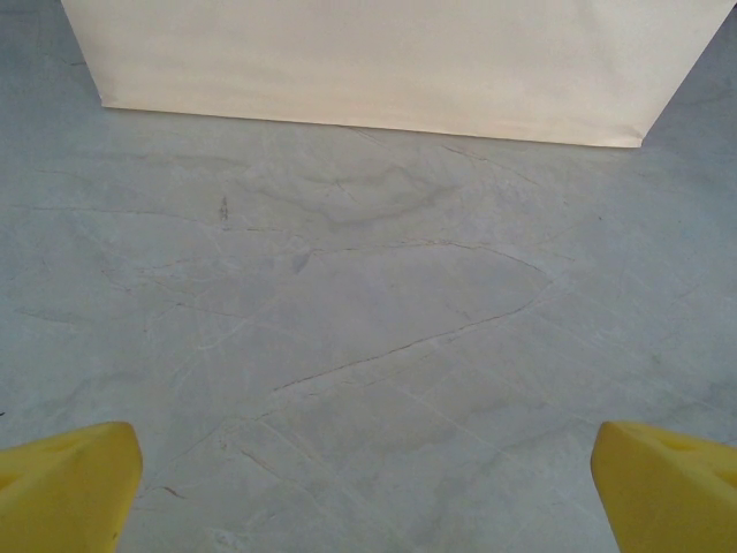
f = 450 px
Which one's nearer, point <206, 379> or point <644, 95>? point <206, 379>
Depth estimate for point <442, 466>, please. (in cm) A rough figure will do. 14
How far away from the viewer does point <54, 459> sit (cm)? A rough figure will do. 7
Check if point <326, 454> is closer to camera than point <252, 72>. yep
